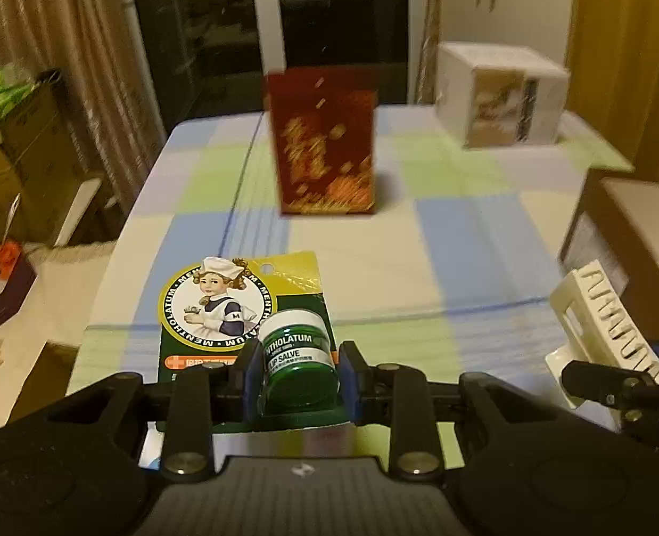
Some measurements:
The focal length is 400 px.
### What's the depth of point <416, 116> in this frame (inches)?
25.8 inches

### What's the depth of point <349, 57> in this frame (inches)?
63.2 inches

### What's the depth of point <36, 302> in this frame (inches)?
29.2 inches

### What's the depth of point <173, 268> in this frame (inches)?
16.0 inches

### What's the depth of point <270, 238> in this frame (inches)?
17.2 inches

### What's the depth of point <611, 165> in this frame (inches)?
21.5 inches

